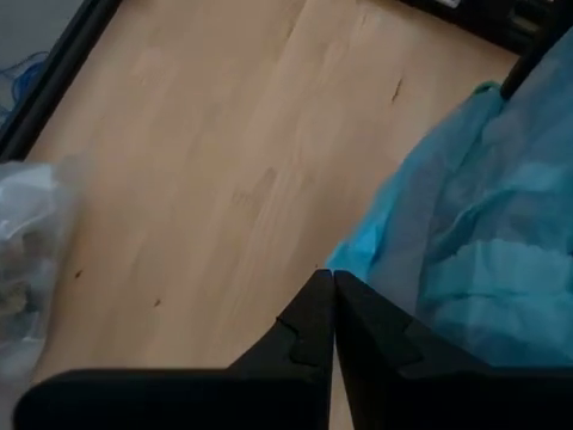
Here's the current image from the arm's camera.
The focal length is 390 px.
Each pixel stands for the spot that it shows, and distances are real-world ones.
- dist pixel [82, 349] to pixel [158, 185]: 151 mm.
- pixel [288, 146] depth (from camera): 383 mm.
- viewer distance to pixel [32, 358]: 302 mm.
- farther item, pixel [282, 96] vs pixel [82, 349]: Pixel [282, 96].
